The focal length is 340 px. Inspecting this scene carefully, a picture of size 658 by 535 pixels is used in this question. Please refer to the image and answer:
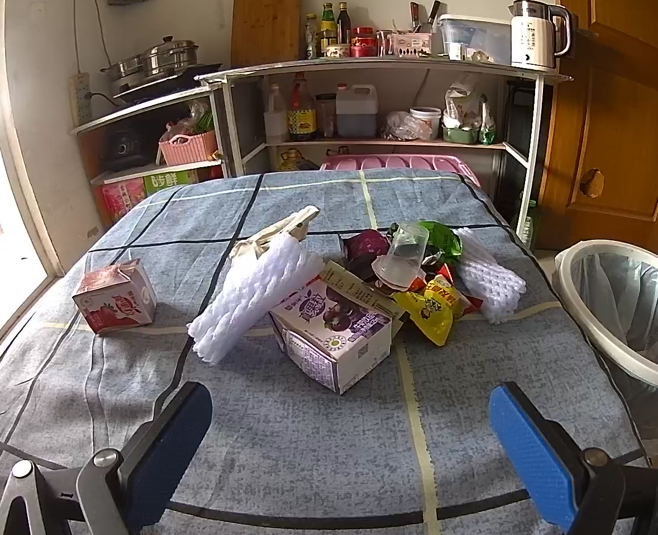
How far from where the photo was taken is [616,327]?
354mm

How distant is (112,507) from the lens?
4.7 cm

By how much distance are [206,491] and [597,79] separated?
1.471 meters

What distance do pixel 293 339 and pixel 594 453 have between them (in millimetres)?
185

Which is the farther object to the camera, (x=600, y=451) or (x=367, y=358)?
(x=367, y=358)

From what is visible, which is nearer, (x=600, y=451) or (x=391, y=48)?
(x=600, y=451)

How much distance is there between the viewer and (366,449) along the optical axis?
0.177m

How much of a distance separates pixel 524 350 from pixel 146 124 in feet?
4.846

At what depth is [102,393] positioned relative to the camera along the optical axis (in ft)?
0.691

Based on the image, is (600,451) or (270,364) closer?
(600,451)

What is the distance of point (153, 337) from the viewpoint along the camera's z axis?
0.274m

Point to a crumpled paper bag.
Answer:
[286, 225]

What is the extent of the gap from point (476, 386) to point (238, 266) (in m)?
0.211

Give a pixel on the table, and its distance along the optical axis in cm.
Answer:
(300, 454), 17.6 cm

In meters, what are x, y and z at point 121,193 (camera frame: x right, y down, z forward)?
(-0.900, -0.329, 1.268)

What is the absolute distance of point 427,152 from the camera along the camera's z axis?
130.7 cm

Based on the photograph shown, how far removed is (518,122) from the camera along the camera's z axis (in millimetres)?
1119

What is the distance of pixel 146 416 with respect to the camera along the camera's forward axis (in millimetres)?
196

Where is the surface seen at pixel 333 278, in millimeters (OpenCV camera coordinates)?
(4, 9, 277)
